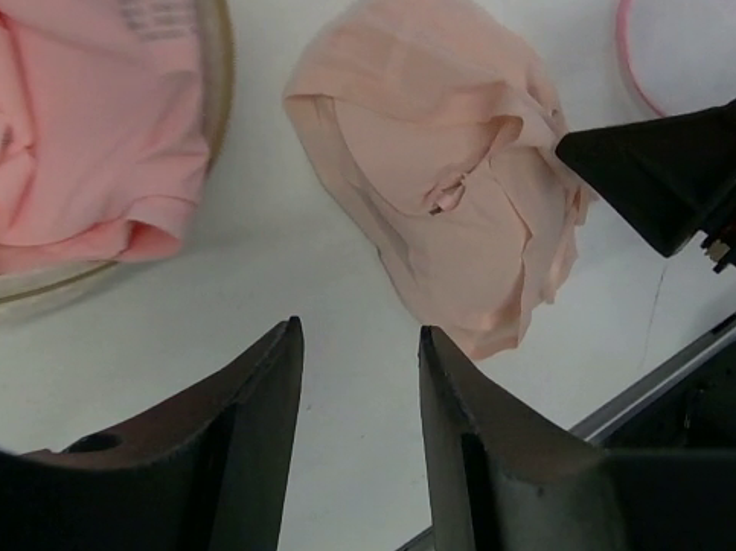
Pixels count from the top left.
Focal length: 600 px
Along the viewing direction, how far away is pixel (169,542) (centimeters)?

6.3 cm

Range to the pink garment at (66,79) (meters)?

0.206 m

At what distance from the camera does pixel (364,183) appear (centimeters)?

31.8 cm

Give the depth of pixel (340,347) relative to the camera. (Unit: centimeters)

34.2 cm

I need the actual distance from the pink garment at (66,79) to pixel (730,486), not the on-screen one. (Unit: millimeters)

228 mm

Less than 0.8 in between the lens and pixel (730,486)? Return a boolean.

False

